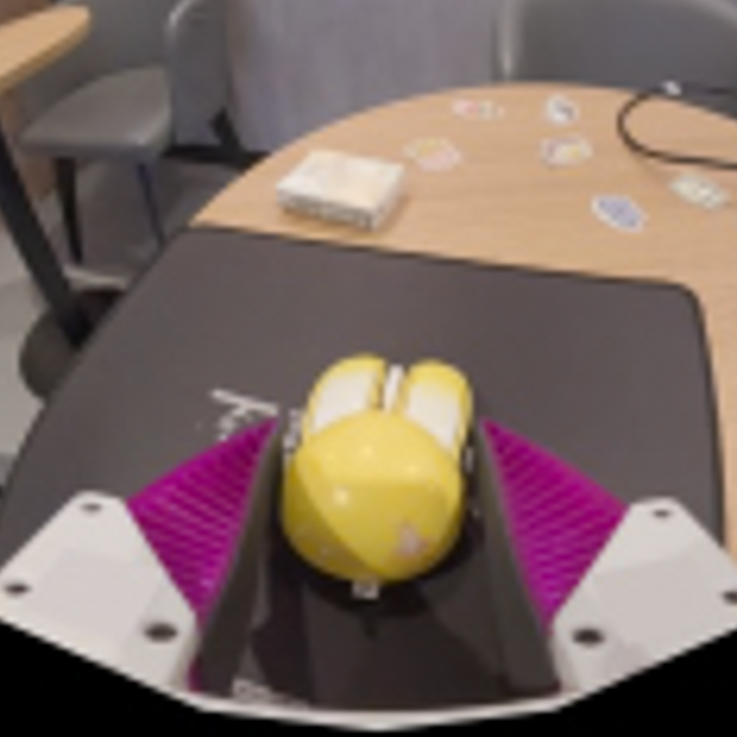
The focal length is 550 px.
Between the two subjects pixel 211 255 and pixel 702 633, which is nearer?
pixel 702 633

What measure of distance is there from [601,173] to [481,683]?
318 mm

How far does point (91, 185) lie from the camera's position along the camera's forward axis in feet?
5.829

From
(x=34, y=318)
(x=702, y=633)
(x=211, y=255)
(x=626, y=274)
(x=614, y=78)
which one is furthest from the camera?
(x=34, y=318)

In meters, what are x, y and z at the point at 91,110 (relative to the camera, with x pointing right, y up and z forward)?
(-0.793, 0.676, 1.281)

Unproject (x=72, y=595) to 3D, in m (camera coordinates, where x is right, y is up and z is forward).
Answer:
(-0.049, -0.042, 0.078)

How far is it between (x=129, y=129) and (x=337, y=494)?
4.350ft

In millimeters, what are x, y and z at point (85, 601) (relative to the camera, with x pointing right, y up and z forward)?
(-46, -43, 77)

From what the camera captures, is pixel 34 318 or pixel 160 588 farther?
pixel 34 318

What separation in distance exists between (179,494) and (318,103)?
1.585 metres

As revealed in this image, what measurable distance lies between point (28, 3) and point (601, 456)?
1973mm

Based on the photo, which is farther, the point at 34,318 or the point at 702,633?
the point at 34,318

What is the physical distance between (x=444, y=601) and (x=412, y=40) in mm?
1405

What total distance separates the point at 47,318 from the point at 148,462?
1371 mm

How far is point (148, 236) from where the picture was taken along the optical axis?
155.4 centimetres

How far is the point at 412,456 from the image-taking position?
0.145 m

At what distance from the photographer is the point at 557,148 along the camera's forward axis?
356 mm

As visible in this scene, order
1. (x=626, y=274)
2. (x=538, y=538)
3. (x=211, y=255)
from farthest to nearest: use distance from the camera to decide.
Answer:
(x=211, y=255) > (x=626, y=274) > (x=538, y=538)

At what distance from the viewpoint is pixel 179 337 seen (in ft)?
0.854

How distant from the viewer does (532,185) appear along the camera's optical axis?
0.327 m

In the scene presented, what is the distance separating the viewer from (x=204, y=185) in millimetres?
1700

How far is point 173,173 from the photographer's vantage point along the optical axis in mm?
1767

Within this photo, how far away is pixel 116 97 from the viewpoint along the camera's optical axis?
131.5 centimetres
